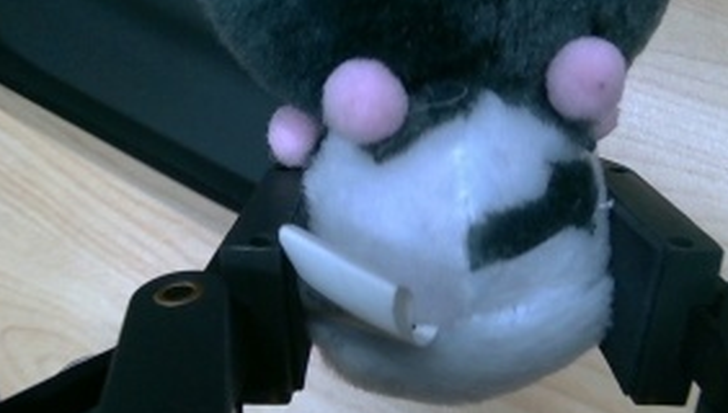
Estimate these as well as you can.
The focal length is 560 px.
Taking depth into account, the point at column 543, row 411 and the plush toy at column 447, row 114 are 0.148 m apart.
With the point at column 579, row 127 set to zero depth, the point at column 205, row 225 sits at 0.147 m.
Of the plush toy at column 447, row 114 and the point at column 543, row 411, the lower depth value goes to the plush toy at column 447, row 114.
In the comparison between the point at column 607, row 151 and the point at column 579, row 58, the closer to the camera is the point at column 579, row 58.
